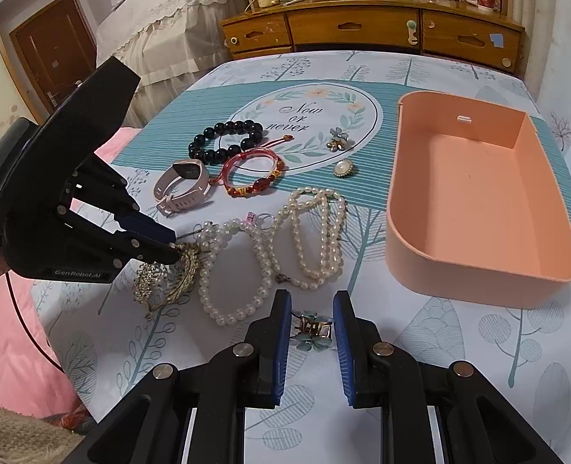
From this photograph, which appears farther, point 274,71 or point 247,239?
point 274,71

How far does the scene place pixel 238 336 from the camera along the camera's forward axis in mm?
165

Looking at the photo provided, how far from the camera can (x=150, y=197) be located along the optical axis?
11.26 inches

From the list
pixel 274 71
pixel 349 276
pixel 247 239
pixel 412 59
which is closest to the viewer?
pixel 349 276

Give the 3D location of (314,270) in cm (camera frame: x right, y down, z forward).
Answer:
(2.0, 2.6, 17.8)

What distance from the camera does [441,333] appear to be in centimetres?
12.9

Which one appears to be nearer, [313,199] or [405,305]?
[405,305]

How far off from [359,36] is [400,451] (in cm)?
103.5

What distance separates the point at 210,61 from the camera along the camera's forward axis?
3.514 feet

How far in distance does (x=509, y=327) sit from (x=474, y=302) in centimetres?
3.2

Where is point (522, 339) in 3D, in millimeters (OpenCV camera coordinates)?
(147, 68, 106)

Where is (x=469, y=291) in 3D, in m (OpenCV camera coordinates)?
(0.106, 0.035, 0.123)

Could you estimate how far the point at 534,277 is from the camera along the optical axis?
8.9cm

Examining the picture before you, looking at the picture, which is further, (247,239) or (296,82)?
(296,82)

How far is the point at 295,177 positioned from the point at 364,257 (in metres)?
0.102

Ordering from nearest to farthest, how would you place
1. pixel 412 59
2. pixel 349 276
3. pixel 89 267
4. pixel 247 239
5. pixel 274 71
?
pixel 89 267
pixel 349 276
pixel 247 239
pixel 412 59
pixel 274 71

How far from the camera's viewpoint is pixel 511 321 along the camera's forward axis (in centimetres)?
11.5

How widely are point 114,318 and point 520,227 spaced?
0.358 meters

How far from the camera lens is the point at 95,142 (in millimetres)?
86

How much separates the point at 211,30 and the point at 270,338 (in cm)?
140.9

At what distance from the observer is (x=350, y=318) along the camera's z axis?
0.310 ft

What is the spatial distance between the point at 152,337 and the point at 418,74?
46.5cm

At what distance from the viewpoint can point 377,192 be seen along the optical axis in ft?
0.665
